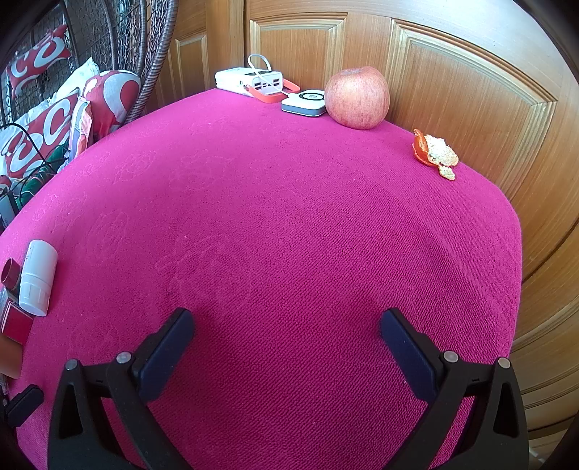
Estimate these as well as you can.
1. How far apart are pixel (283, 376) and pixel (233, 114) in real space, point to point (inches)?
roughly 12.4 in
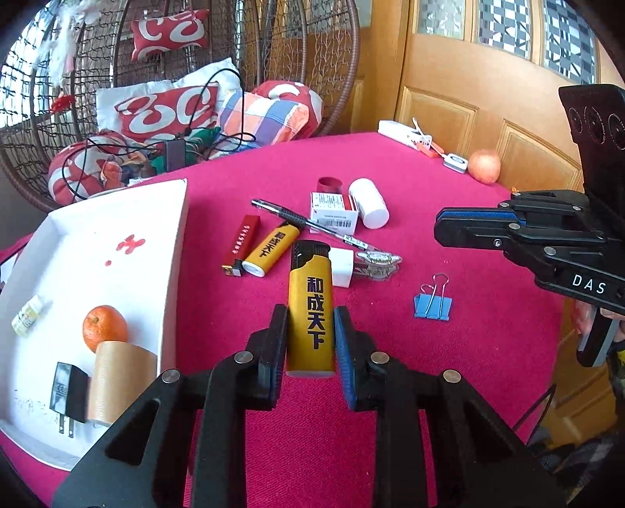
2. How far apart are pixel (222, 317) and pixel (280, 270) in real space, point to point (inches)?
roughly 2.7 in
